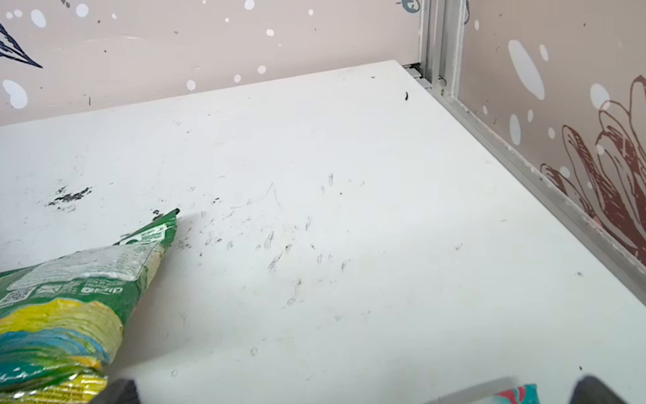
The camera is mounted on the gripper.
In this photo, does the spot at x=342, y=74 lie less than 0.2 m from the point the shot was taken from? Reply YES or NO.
NO
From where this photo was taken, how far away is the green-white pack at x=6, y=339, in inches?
7.1 in.
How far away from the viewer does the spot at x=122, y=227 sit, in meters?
Looks like 0.323 m.
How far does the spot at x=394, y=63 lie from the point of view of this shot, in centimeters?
49.9 cm from the camera.
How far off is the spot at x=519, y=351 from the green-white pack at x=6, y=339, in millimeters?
approx 229 mm
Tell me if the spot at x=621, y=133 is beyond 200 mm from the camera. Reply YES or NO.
YES
